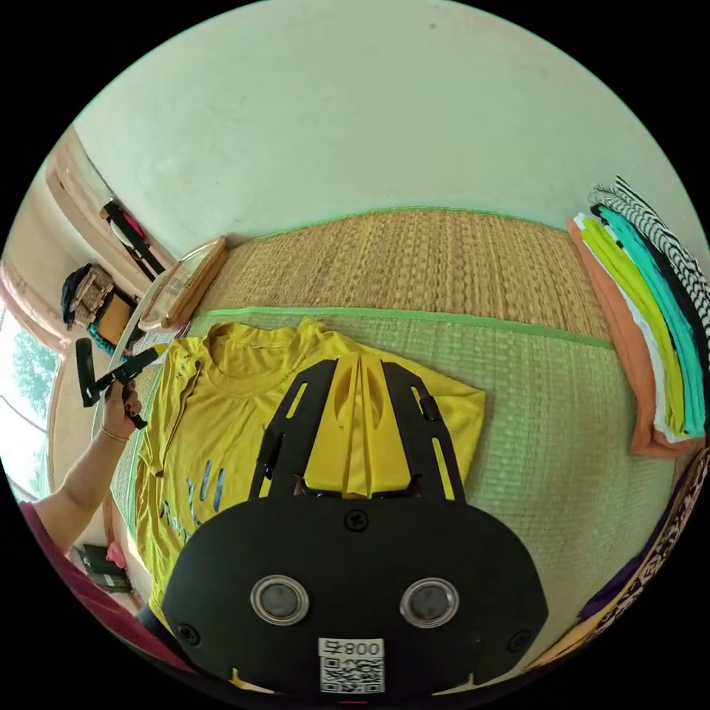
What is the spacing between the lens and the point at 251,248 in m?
0.49

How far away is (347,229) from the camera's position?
374mm

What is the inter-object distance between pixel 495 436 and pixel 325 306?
283mm

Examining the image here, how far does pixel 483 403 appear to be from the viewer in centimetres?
19.0

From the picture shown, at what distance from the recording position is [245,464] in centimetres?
24.9

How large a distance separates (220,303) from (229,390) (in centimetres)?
24.7

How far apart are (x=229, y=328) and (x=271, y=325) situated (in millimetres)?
104

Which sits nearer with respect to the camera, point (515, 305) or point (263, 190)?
point (515, 305)

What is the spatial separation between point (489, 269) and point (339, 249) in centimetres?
26.1

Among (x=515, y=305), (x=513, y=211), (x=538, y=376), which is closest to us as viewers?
(x=538, y=376)

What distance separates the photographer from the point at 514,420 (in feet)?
0.58

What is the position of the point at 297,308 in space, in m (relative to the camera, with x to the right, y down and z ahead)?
(-0.092, -0.087, 0.327)

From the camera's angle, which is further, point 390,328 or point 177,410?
point 177,410

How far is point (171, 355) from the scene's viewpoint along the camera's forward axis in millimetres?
390

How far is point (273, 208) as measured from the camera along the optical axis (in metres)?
0.42

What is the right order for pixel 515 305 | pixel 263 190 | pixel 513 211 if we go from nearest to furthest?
pixel 515 305 < pixel 513 211 < pixel 263 190

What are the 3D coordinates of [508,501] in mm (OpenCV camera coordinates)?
(158, 142, 146)

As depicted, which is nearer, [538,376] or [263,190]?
[538,376]

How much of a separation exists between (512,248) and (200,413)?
0.61 meters

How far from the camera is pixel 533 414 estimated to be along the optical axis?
0.17 m

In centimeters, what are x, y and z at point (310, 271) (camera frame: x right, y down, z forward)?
(-7.8, -16.5, 35.4)

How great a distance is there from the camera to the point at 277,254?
0.42m

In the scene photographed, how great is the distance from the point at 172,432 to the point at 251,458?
0.779 ft
